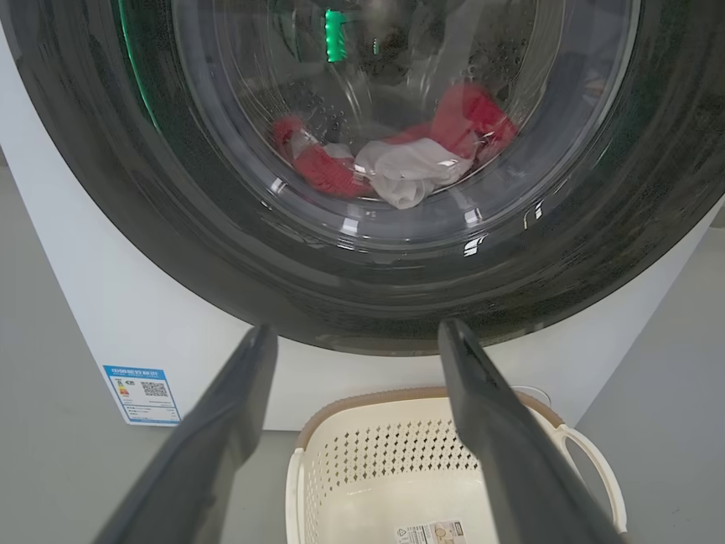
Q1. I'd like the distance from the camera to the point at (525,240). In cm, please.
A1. 32.0

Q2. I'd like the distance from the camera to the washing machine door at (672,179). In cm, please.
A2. 27.4

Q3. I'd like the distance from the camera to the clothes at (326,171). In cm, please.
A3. 40.0

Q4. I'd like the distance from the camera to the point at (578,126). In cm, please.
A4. 30.3

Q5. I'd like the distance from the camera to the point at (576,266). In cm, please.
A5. 31.5

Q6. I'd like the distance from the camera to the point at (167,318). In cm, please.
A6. 40.0

